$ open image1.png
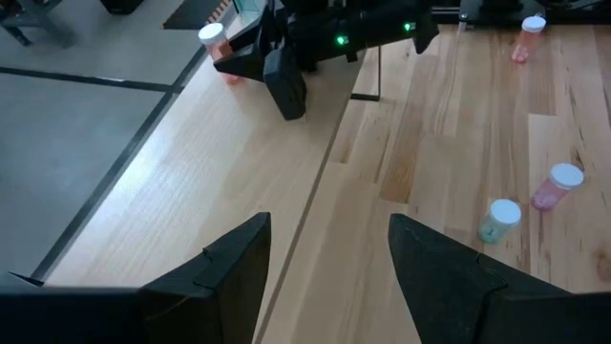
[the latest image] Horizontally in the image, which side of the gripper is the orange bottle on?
left
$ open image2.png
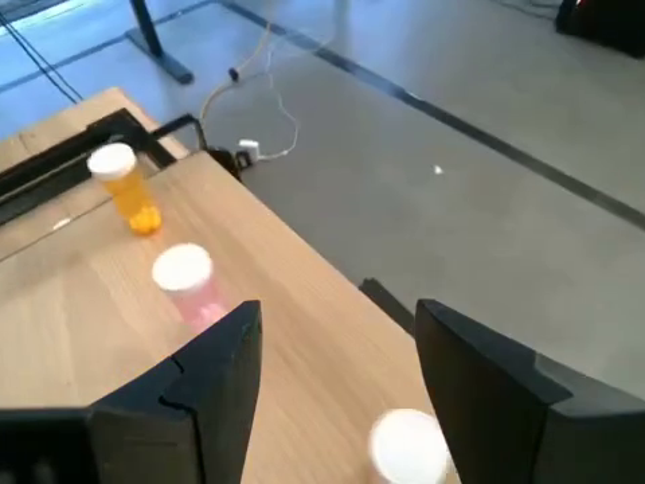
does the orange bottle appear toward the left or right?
left
